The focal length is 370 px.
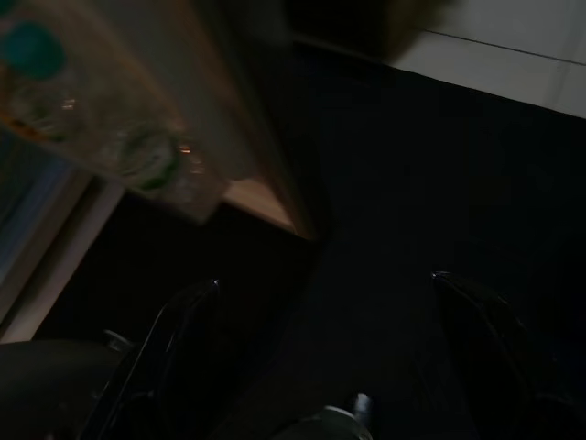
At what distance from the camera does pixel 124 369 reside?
7.2 cm

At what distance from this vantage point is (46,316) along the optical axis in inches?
25.16

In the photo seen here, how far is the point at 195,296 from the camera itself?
0.09m

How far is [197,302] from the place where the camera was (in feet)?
0.29

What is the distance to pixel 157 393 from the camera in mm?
67

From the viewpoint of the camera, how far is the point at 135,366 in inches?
2.84

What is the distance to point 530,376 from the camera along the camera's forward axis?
0.224 ft

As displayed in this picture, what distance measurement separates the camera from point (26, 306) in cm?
65.4

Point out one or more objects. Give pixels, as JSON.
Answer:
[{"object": "black mat", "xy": [430, 183]}]

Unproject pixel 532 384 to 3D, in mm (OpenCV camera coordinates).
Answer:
(43, 31, 67)

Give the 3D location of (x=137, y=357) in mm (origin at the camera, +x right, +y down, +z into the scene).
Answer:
(-32, 29, 75)
